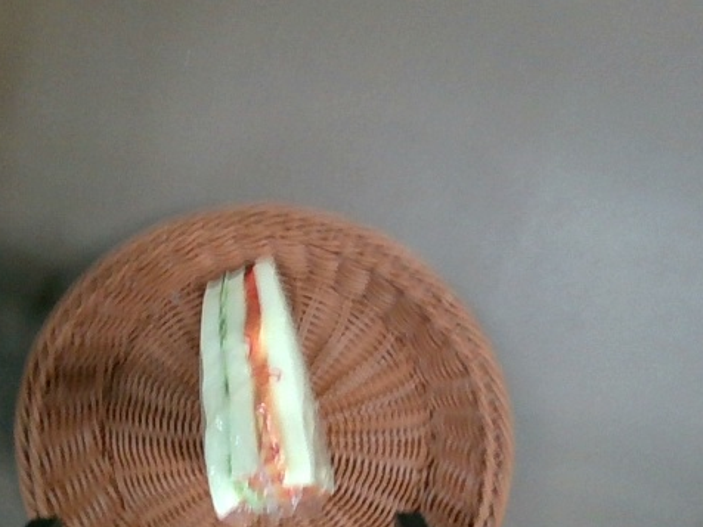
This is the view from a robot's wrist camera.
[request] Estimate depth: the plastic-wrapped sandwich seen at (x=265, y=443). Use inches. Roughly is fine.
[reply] 10 in.
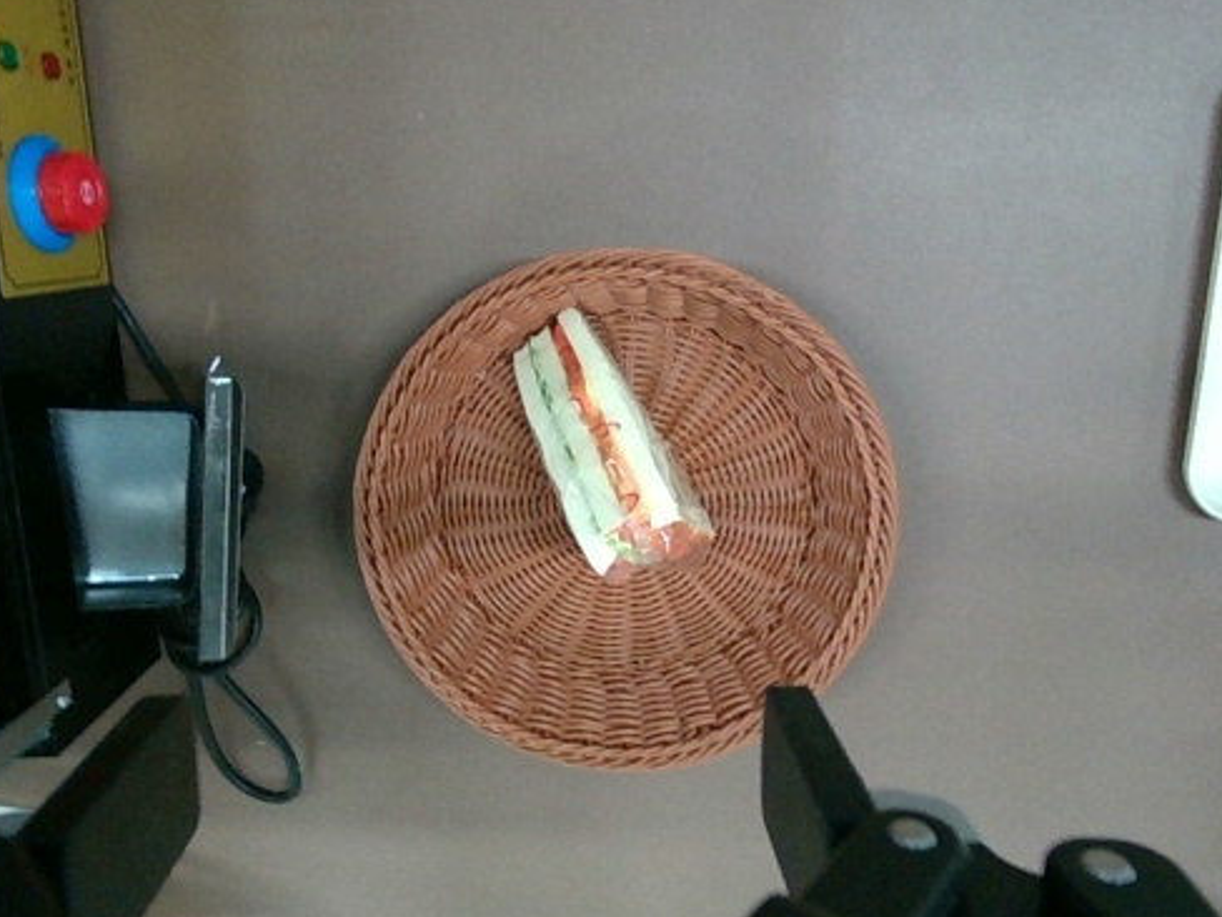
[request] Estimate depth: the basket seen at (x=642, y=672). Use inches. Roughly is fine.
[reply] 23 in.
